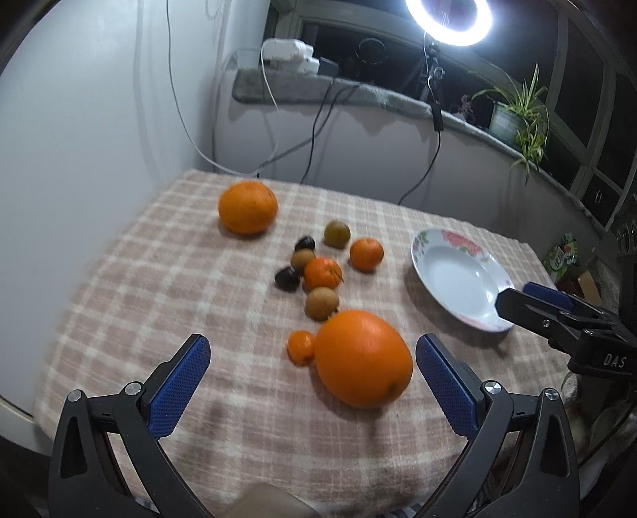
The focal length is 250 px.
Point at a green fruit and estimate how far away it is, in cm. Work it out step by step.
Location: (337, 234)
Edge pixels: (324, 231), (350, 237)
Size in the image = sqrt((350 - 324)**2 + (237 - 231)**2) = 27 px
True size ~ 3.2 cm
Depth = focal length * true size / size in the image = 250 * 3.2 / 27 = 29.6 cm
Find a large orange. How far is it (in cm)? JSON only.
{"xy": [363, 360], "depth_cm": 14.0}
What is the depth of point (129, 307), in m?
0.186
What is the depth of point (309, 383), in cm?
17.7
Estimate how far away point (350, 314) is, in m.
0.169
